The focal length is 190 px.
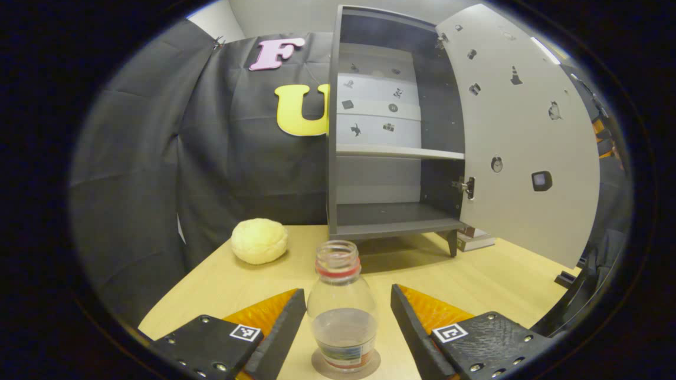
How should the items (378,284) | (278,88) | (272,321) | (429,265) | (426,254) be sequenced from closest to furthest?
(272,321)
(378,284)
(429,265)
(426,254)
(278,88)

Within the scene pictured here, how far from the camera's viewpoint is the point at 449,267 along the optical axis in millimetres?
418

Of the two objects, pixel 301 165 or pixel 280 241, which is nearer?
pixel 280 241

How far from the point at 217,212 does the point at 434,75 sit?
1117 mm

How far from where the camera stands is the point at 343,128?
0.656 meters

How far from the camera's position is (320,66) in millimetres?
785

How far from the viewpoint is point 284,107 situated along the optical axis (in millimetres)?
748

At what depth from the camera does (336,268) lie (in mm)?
117

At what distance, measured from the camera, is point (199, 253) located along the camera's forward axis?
738mm

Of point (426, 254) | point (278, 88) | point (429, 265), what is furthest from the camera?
point (278, 88)

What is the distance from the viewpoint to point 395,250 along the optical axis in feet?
1.816

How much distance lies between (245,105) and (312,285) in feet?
2.857

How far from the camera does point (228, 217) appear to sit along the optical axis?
0.773 metres

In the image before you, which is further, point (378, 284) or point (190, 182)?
point (190, 182)

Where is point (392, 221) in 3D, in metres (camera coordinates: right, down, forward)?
(0.141, 0.094, 0.468)

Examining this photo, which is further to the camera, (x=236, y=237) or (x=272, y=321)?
(x=236, y=237)

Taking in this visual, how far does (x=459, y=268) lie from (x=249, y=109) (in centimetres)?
105.9

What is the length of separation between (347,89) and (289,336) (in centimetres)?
78.7

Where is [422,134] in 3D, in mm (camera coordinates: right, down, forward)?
(326, -250, 654)

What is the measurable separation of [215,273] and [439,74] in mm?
998

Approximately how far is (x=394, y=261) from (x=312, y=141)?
1.999 ft

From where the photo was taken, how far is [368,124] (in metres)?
0.654

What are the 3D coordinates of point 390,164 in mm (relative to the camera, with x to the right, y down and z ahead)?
(191, -106, 660)
